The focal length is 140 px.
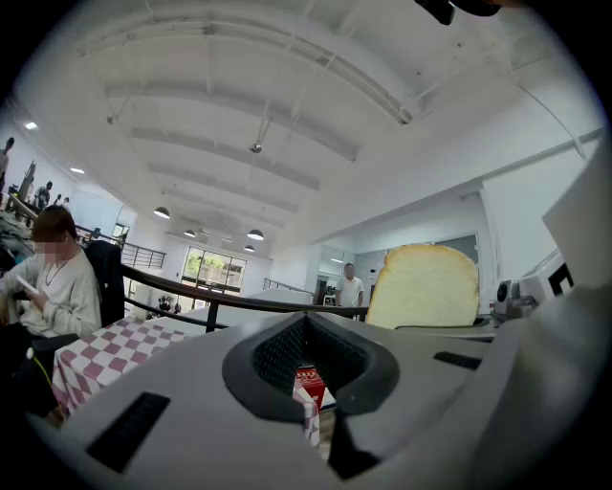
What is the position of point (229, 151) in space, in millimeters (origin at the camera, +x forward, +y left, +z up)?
(2594, 1679, 2009)

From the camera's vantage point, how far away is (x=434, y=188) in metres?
1.065

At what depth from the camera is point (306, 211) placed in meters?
3.906

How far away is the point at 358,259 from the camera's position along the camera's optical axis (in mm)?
4257

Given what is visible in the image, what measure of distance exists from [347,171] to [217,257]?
6.220m

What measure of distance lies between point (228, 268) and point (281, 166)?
514.6cm

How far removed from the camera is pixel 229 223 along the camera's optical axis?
5.638m

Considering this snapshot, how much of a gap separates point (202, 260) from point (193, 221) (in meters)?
1.871

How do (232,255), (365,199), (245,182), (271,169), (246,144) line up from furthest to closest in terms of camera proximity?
(232,255)
(245,182)
(271,169)
(246,144)
(365,199)

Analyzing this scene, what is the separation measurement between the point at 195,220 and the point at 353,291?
701.7cm

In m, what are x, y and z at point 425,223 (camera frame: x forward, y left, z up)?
(2.643, -2.610, 0.457)

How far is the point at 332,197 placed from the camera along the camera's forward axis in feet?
9.235

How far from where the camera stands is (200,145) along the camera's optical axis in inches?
92.44

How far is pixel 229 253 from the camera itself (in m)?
5.991

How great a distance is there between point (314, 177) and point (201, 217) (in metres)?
5.233

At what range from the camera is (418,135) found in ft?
4.050

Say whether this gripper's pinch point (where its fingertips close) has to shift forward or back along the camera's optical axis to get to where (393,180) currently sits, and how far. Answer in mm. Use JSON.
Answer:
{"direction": "forward", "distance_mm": 1435}

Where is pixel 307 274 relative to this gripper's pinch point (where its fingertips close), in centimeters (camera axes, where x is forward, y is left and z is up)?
(347.2, -1.4, -70.4)

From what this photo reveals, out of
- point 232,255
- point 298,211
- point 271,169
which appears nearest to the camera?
point 271,169

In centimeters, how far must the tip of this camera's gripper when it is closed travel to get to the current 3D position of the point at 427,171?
179.6

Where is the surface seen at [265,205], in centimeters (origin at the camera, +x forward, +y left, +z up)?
(434.0, 128.9, 122.1)

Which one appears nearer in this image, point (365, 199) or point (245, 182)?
point (365, 199)

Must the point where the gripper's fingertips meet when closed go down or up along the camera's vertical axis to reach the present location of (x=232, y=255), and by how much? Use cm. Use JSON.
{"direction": "down", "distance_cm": 43.3}

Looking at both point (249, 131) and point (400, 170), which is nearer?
point (400, 170)

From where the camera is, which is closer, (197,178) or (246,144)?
(246,144)

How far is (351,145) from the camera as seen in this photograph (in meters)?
2.173

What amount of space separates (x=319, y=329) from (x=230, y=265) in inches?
274.70
